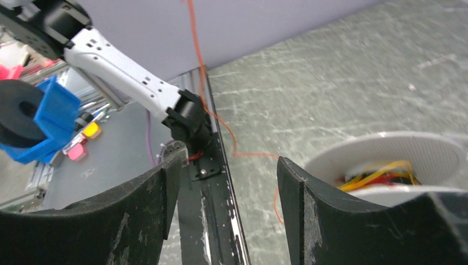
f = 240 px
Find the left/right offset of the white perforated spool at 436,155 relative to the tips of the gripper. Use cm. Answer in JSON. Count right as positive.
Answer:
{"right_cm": 23.8}
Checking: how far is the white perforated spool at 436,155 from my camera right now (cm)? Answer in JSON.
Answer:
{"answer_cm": 27.8}
